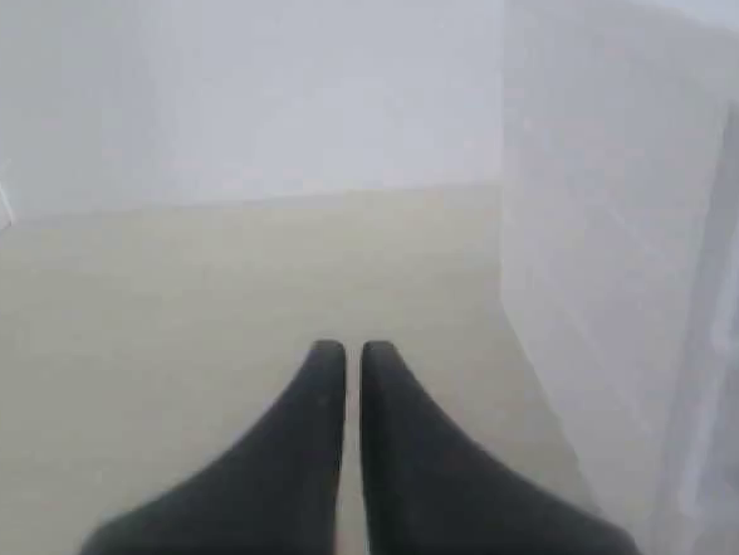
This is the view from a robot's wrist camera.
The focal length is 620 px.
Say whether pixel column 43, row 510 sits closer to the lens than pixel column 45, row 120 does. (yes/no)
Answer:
Yes
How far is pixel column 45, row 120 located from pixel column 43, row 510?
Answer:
Roughly 46.0 cm
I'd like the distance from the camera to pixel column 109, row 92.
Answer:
Roughly 65.2 cm
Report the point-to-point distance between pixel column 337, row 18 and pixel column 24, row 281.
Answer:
Roughly 41.0 cm
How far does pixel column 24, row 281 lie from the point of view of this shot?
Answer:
Roughly 62.5 cm
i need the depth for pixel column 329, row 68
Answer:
Roughly 63.2 cm
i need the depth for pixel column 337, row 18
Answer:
Roughly 60.5 cm
